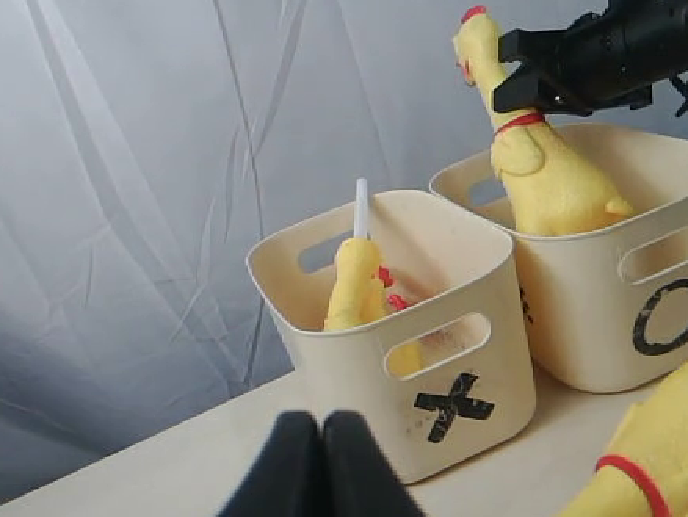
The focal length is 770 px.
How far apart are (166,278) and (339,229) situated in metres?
0.233

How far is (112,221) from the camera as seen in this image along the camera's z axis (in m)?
0.822

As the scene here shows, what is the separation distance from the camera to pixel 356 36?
83.8 cm

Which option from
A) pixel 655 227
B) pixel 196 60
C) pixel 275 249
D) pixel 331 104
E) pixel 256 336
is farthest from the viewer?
pixel 256 336

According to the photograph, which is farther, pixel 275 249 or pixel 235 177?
pixel 235 177

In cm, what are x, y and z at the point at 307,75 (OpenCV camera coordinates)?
(-3.9, -19.7, 83.2)

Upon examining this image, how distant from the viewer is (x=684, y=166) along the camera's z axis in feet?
2.096

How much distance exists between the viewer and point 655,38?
0.543 meters

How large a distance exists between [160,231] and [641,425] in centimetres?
54.1

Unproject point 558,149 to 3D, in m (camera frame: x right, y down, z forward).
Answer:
(0.170, -0.087, 0.622)

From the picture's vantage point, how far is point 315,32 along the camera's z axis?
82.1 cm

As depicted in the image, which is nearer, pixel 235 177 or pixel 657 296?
pixel 657 296

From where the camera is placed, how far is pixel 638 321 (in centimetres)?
58.1

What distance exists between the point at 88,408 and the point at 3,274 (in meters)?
0.204

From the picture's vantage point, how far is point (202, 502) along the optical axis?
0.627m

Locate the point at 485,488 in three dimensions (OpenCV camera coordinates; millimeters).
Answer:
(100, 163, 553)

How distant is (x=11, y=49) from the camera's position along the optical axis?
73.5 centimetres

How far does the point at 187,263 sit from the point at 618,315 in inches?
18.68

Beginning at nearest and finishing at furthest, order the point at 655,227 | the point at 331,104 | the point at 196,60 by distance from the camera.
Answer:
the point at 655,227 < the point at 196,60 < the point at 331,104

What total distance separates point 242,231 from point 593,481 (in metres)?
0.506

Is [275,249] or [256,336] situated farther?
[256,336]

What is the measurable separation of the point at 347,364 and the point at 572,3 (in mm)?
593

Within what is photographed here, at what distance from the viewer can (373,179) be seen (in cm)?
89.7
